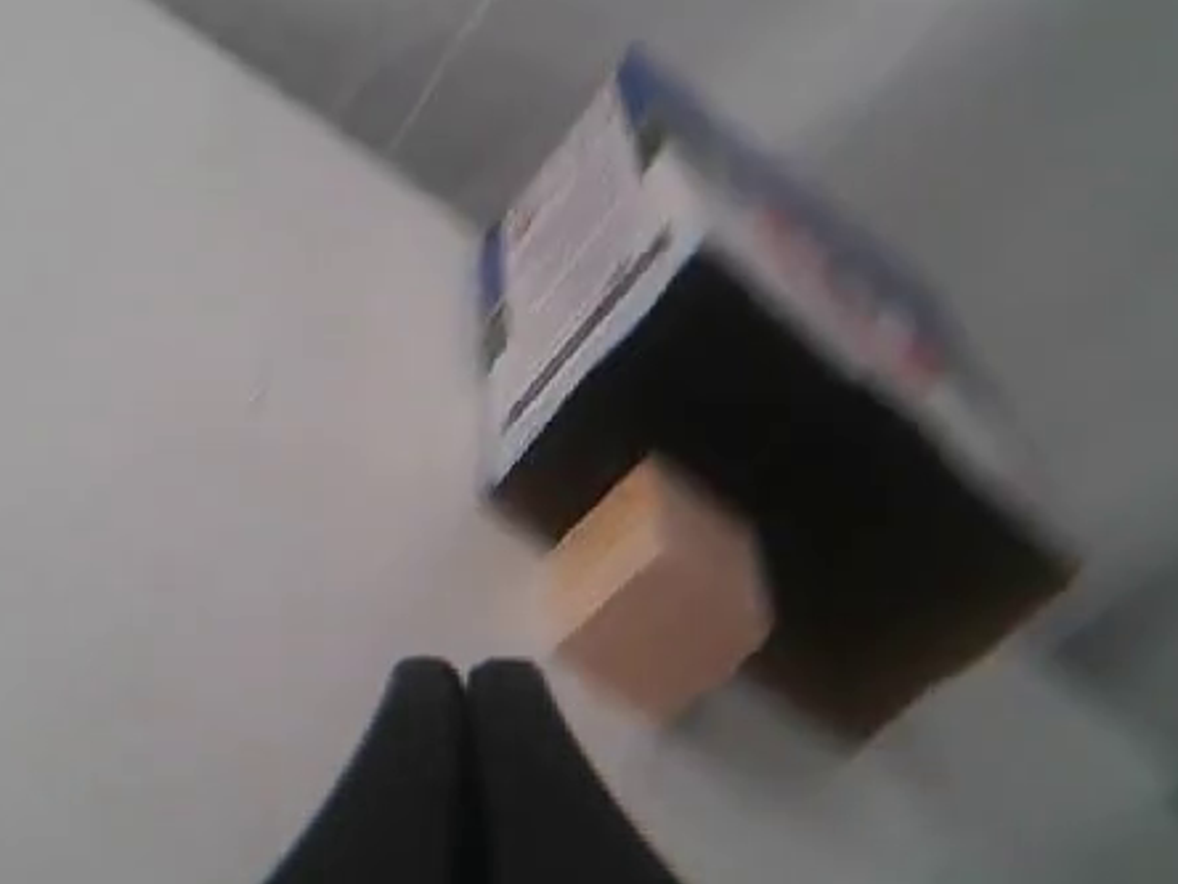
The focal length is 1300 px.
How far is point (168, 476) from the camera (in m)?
0.436
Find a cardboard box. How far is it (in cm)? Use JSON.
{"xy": [683, 306], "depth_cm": 51.2}
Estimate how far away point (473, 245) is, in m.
0.815
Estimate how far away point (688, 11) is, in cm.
77.1
